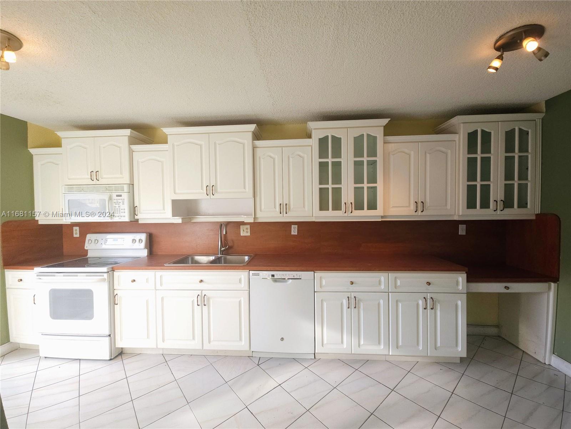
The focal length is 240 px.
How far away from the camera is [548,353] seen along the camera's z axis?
2164mm

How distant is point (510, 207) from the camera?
2.34m

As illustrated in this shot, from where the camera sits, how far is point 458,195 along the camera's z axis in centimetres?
239

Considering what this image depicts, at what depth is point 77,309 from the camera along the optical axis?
7.61ft

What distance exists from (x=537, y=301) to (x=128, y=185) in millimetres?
4222

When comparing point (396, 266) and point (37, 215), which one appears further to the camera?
point (37, 215)

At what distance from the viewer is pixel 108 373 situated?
2148mm

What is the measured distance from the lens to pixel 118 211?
102 inches

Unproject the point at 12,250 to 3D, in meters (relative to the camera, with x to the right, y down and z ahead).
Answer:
(-2.89, 0.38, 2.56)

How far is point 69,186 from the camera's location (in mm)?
2613

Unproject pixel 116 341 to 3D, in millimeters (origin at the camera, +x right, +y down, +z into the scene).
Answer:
(-1660, 1244, 2371)

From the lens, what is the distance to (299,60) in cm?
159

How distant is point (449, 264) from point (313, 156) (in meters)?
1.67

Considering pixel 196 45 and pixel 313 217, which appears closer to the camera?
pixel 196 45

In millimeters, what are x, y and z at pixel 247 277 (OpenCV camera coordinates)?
(-362, 604, 2305)

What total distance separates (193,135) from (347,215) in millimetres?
1804

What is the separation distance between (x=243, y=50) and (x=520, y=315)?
136 inches

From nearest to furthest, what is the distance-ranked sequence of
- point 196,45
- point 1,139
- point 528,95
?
point 196,45
point 528,95
point 1,139

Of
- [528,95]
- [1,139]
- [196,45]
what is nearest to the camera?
[196,45]

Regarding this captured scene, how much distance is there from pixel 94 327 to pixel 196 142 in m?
2.06

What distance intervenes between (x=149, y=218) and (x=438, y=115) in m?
3.32

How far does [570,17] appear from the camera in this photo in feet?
4.07

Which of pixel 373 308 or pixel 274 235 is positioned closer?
pixel 373 308
